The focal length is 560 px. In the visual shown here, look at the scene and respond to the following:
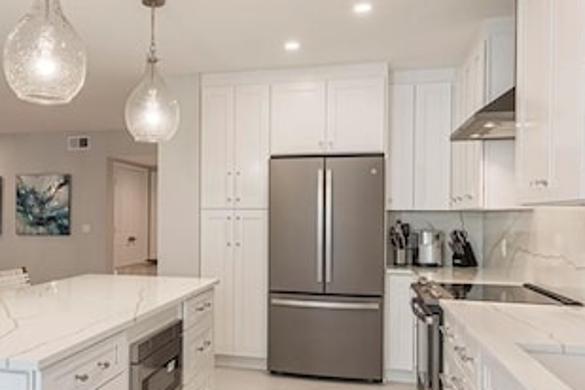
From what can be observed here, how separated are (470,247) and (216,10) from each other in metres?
2.91

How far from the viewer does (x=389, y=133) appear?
4.78 m

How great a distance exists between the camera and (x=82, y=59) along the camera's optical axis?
2.20 m

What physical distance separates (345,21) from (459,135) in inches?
39.2

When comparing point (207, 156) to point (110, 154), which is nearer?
point (207, 156)

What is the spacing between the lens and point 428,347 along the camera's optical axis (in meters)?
3.09

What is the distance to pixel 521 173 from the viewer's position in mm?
2718

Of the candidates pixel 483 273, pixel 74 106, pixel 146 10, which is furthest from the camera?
pixel 74 106

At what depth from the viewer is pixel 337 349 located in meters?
4.50

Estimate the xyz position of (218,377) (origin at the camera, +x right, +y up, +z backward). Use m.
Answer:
(-0.63, -1.51, -4.48)

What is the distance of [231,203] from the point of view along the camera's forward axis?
15.7 ft

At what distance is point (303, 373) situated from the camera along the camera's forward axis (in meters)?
4.52

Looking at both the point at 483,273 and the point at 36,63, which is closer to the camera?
the point at 36,63

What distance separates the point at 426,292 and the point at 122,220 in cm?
720

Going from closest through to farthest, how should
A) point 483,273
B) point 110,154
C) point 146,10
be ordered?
point 146,10 → point 483,273 → point 110,154

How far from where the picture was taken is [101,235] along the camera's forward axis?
7.99 meters

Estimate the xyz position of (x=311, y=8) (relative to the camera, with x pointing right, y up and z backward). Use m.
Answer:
(0.08, 1.10, -3.40)

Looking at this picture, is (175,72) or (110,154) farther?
(110,154)

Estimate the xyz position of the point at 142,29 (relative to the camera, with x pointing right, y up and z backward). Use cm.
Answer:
(-101, 110, -363)

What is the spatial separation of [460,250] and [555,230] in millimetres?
1678

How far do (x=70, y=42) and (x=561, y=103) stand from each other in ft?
6.12

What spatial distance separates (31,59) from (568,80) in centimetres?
197

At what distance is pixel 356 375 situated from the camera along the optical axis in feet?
14.7
